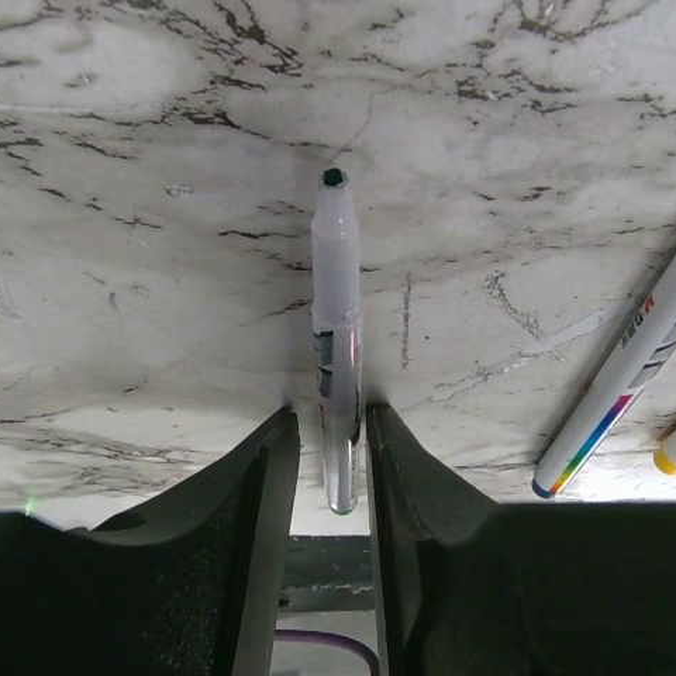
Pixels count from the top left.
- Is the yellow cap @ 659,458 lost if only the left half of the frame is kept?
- Yes.
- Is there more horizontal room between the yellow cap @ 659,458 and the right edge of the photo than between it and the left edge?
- No.
